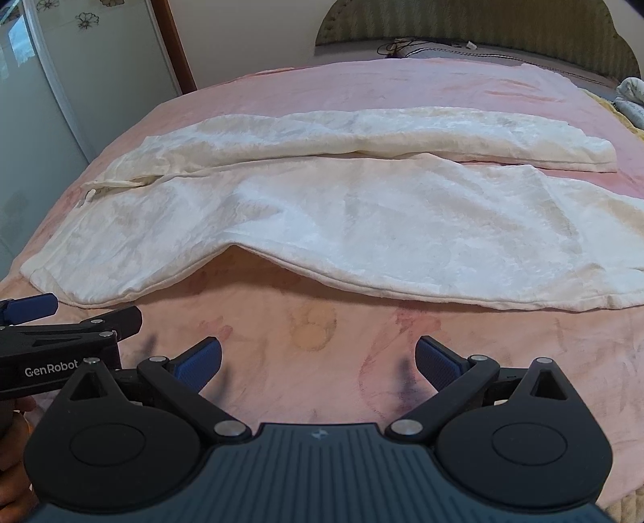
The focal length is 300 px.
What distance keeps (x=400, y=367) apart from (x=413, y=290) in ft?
0.178

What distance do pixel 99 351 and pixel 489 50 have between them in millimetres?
1707

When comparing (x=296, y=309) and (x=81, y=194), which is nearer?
(x=296, y=309)

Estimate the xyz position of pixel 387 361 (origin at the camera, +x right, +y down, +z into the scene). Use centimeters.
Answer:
(4.5, 6.0, 19.6)

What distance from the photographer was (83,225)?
0.354m

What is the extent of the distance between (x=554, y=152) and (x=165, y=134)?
690 mm

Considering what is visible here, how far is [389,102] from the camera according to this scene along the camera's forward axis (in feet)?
1.428

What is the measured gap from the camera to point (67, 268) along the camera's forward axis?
29.7 cm

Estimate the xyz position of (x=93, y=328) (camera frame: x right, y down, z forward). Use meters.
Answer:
(-0.137, 0.033, 0.140)

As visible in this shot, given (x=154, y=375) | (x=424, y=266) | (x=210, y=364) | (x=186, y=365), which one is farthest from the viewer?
(x=424, y=266)

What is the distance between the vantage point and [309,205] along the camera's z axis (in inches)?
11.65

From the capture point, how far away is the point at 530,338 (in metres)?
0.174

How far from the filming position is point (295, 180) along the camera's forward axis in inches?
12.91

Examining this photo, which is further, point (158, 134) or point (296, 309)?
point (158, 134)

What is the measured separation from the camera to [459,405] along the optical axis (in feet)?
0.206

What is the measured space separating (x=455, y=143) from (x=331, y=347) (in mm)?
290

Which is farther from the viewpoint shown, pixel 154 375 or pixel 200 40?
pixel 200 40

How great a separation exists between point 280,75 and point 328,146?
50.2 centimetres

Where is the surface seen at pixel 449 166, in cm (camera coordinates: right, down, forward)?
(14.3, -11.9, 29.8)

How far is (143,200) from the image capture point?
1.178ft

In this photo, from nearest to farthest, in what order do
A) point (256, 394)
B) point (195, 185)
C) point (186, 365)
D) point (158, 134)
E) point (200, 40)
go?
point (186, 365)
point (256, 394)
point (195, 185)
point (158, 134)
point (200, 40)

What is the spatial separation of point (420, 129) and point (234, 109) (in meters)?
0.393

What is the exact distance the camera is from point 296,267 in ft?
0.712
